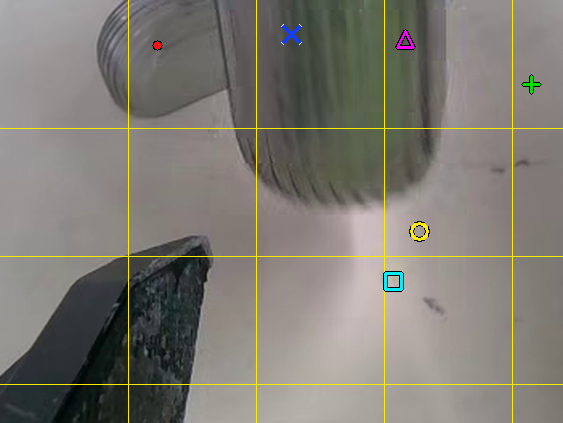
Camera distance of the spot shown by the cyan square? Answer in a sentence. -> From the viewpoint of this photo, the spot shown by the cyan square is 17.3cm away.
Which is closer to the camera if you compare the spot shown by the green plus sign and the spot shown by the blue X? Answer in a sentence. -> Between the spot shown by the green plus sign and the spot shown by the blue X, the one that comes first in depth is the spot shown by the blue X.
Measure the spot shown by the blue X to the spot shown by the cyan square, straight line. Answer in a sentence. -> distance from the spot shown by the blue X to the spot shown by the cyan square is roughly 8.4cm
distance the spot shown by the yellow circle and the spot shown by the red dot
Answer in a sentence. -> Measured in 3D, the distance from the spot shown by the yellow circle to the spot shown by the red dot is 12.2cm.
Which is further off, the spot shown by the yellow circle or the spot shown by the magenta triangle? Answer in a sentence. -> Depth comparison of the spot shown by the yellow circle and the spot shown by the magenta triangle: the farther is the spot shown by the yellow circle.
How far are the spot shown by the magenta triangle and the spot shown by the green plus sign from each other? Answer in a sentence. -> A straight line from the spot shown by the magenta triangle to the spot shown by the green plus sign would be 11.3cm long.
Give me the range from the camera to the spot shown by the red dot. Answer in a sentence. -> In camera coordinates, the spot shown by the red dot has a depth of 23.6cm.
